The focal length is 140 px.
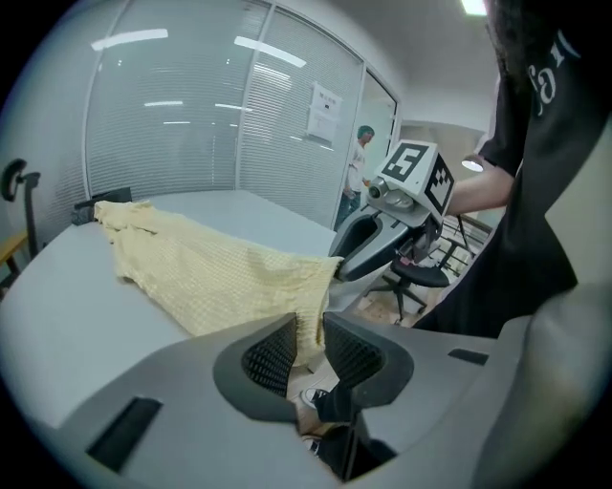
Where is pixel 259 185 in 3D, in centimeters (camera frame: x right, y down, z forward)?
(-36.5, -45.2, 103.8)

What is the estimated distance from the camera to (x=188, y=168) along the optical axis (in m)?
0.698

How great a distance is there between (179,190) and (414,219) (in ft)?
3.775

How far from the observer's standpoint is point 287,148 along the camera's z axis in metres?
1.014

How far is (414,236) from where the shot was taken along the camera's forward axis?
0.153m

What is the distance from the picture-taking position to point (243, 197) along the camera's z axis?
723 millimetres

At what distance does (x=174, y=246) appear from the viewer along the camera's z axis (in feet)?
0.713

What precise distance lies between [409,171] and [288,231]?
1.091ft

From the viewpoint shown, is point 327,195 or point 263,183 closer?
point 263,183

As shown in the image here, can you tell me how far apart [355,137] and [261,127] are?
1.027 metres

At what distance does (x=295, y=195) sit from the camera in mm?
1268

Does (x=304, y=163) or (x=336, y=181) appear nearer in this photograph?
(x=304, y=163)

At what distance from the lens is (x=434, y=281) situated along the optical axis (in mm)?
820

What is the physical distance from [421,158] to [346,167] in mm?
1567

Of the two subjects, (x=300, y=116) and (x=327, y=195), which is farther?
(x=327, y=195)

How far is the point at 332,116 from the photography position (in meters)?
1.064

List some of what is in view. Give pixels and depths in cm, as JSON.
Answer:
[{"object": "paper sheet", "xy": [325, 110], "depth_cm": 99.7}]

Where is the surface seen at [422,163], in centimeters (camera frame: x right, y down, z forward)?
(12.1, -8.5, 11.6)
